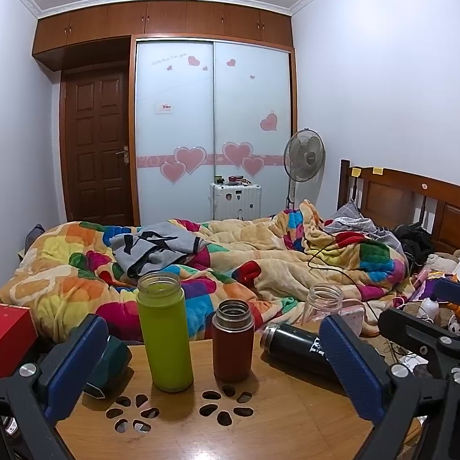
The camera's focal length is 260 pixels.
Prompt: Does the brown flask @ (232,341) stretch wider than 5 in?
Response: no

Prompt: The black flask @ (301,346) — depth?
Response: 14.1 in

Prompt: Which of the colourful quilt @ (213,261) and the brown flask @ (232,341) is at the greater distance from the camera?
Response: the colourful quilt

